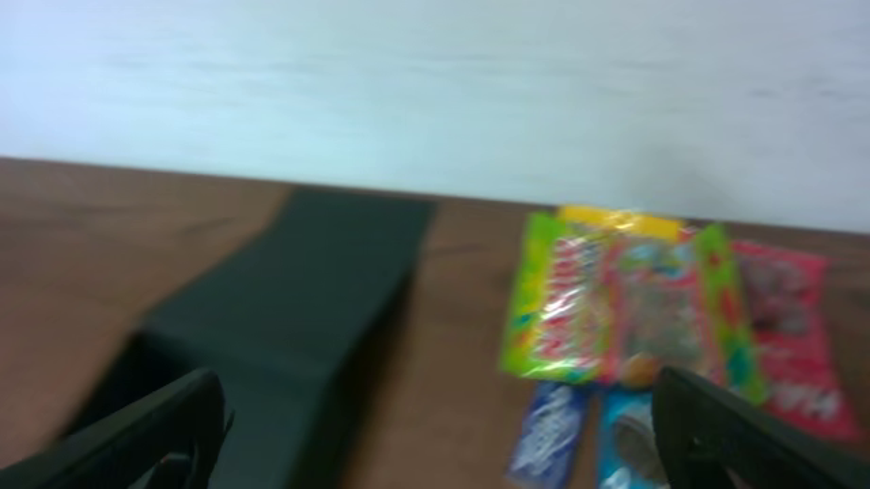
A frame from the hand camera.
Measured from the fingertips, the Oreo packet at (541, 459) is 26.7 centimeters away.
